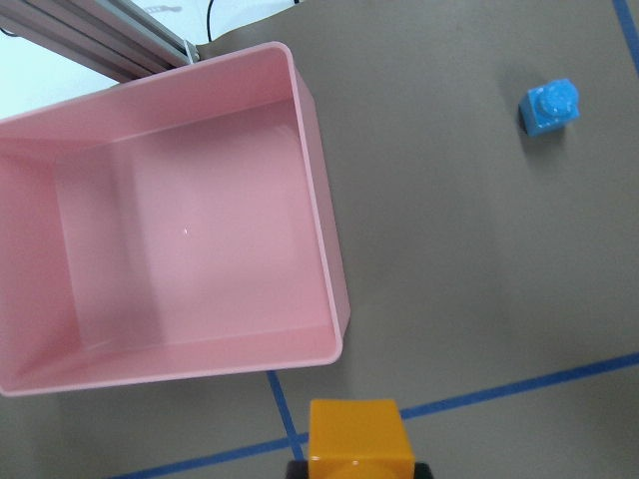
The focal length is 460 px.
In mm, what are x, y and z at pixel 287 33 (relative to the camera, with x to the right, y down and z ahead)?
(-32, -194, 436)

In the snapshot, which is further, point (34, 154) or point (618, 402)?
point (34, 154)

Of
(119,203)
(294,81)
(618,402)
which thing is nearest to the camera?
(294,81)

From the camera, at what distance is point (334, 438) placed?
0.145 metres

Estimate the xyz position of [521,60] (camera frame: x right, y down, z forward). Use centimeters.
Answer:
(17.0, -15.1, 39.1)

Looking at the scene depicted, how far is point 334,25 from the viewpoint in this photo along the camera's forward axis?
0.427 metres

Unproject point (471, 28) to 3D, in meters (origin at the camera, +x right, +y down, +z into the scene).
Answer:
(0.131, -0.182, 0.401)

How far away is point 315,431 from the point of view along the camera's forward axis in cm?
14.9

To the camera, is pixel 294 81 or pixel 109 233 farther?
pixel 109 233

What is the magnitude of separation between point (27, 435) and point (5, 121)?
331 mm

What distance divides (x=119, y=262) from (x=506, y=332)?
37.4 centimetres

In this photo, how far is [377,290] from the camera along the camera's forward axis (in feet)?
1.348

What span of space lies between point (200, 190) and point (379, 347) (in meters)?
0.227

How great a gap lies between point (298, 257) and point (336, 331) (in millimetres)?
108

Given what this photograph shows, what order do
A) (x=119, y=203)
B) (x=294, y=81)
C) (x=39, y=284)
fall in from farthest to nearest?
(x=119, y=203) → (x=39, y=284) → (x=294, y=81)

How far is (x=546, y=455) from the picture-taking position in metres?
0.378

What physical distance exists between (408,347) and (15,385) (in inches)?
13.28

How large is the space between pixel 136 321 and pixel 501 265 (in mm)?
351

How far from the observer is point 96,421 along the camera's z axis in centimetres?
47.0

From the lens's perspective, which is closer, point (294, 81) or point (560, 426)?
point (294, 81)

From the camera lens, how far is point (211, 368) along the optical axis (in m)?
0.342

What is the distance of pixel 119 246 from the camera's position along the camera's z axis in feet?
1.540

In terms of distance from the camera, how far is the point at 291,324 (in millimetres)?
426
